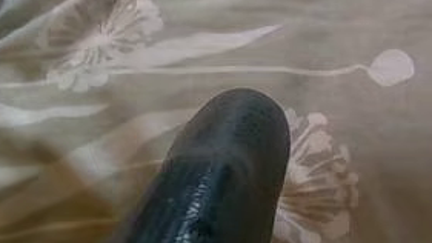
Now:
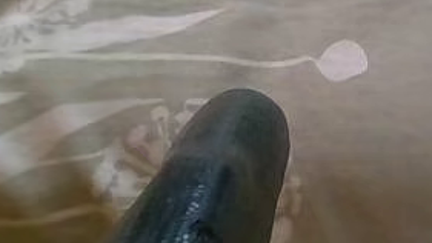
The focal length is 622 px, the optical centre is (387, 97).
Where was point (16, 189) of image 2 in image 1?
[104, 191]
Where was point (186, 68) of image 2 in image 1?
[251, 78]
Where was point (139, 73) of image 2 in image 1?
[209, 84]
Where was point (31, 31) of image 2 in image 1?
[113, 50]
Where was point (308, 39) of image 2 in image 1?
[359, 49]
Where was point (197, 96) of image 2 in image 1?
hidden
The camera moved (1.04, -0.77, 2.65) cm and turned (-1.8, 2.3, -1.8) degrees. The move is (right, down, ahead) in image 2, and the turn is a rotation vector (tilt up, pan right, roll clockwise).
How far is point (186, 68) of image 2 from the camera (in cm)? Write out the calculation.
In image 1: (251, 78)
Lens distortion: small
Corrected for the turn = (251, 78) rotated by (1.8, -2.3, 1.8) degrees = (225, 53)
Shift in x = 225 − 186 = 39 px
Pixels from centre = 225 − 387 = -162 px
Depth = (focal length × move right − pixels from centre × move ahead) / shift = (622 × 1.04 − (-162) × 2.65) / 39 = (646.88 − (-429.3)) / 39 = 1076.18 / 39 = 27.6 cm
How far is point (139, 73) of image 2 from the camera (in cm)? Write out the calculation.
In image 1: (209, 84)
Lens distortion: small
Corrected for the turn = (209, 84) rotated by (1.8, -2.3, 1.8) degrees = (182, 58)
Shift in x = 182 − 139 = 43 px
Pixels from centre = 182 − 387 = -205 px
Depth = (focal length × move right − pixels from centre × move ahead) / shift = (622 × 1.04 − (-205) × 2.65) / 43 = (646.88 − (-543.25)) / 43 = 1190.13 / 43 = 27.7 cm
